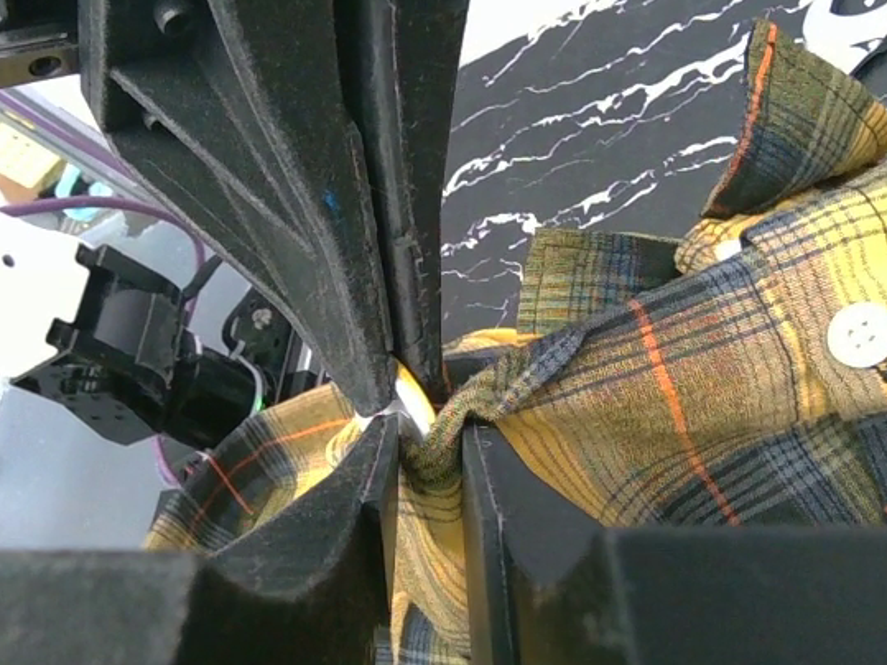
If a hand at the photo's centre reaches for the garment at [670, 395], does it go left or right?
right

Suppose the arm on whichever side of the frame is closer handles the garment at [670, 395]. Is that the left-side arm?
no

